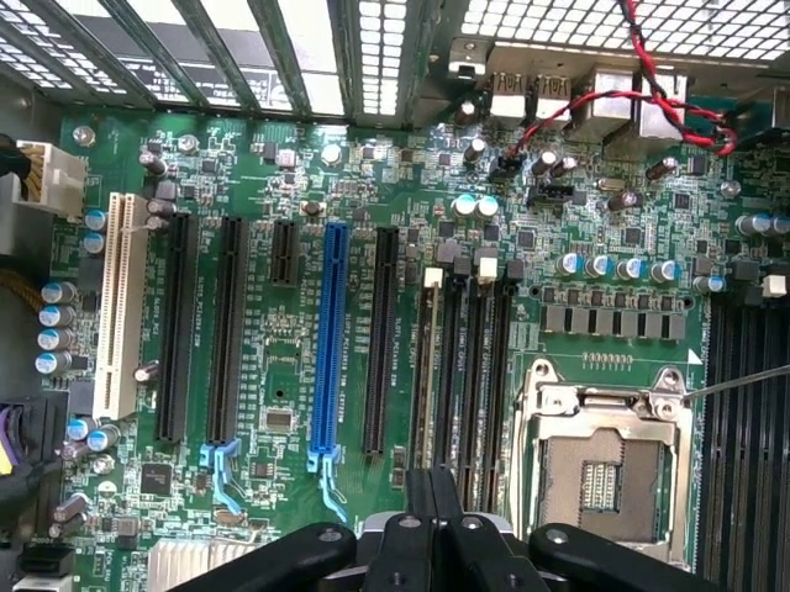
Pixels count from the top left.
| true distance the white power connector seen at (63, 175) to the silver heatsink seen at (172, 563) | 15.6 cm. |
